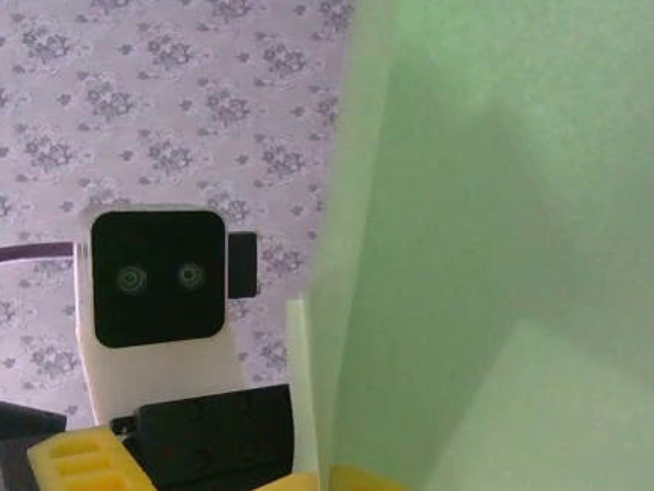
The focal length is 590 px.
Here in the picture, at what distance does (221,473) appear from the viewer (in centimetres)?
17.6

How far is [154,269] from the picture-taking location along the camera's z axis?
18.4 centimetres

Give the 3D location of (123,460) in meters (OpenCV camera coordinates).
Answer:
(-0.044, 0.047, 0.125)

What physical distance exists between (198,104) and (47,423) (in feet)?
1.62

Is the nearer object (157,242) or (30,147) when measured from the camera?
(157,242)

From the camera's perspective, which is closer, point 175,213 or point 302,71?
point 175,213

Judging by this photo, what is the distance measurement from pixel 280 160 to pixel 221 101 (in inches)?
3.64

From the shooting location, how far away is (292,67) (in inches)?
27.00

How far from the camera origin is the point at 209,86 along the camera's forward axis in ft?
2.19

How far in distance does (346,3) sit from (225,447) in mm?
624

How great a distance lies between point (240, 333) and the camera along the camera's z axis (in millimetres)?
684

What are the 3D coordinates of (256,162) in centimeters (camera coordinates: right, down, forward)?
(-8.1, -9.5, 68.0)

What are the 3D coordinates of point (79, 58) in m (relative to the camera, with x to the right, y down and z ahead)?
(-0.265, -0.200, 0.635)

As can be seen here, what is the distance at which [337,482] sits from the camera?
3.22 inches

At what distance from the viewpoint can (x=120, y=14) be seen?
64.2 cm

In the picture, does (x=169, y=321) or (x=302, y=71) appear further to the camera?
(x=302, y=71)

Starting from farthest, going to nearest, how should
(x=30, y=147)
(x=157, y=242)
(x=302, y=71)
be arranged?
(x=302, y=71), (x=30, y=147), (x=157, y=242)

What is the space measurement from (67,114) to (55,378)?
0.29 metres

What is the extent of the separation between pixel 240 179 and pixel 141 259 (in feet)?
1.65

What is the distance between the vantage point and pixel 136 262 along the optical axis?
0.18 metres

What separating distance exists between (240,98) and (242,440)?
547 millimetres

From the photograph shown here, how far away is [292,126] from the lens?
27.11 inches

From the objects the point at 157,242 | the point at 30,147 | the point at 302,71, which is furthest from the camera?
the point at 302,71
